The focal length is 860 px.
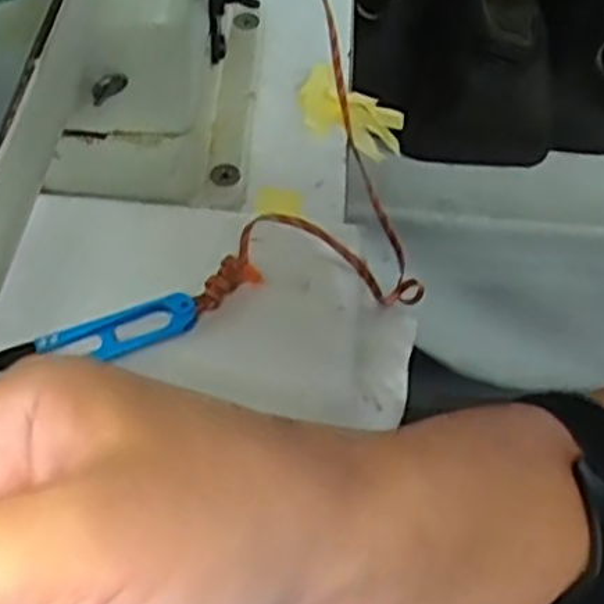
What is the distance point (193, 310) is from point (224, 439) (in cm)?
18.6

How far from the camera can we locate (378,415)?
0.41m

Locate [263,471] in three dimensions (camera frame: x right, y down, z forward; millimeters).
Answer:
(-8, 36, 184)

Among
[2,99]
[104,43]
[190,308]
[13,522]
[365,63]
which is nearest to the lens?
[13,522]

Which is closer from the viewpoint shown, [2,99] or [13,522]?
[13,522]

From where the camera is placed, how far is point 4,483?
0.19m

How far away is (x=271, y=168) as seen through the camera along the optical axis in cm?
45.1

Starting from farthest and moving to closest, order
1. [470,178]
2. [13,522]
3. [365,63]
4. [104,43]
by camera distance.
[470,178] → [365,63] → [104,43] → [13,522]

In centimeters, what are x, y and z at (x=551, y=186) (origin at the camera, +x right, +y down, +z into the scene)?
(20.7, -9.6, 71.8)

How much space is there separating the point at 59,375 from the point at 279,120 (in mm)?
293

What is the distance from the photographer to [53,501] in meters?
0.17

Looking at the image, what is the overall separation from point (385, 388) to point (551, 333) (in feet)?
1.51

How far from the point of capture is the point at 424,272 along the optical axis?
0.76 meters

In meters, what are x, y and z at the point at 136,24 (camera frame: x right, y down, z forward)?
(-0.063, -0.106, 0.323)

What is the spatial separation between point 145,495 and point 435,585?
83 mm

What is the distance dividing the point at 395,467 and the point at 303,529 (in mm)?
36

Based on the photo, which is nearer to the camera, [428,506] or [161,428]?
[161,428]

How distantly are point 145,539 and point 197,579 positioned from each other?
0.01 m

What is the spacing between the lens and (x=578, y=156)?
2.402 ft

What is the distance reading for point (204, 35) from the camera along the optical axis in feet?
1.33

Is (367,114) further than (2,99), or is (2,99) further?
(367,114)

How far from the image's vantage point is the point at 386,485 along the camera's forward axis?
204mm

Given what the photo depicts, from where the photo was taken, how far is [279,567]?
0.18 m
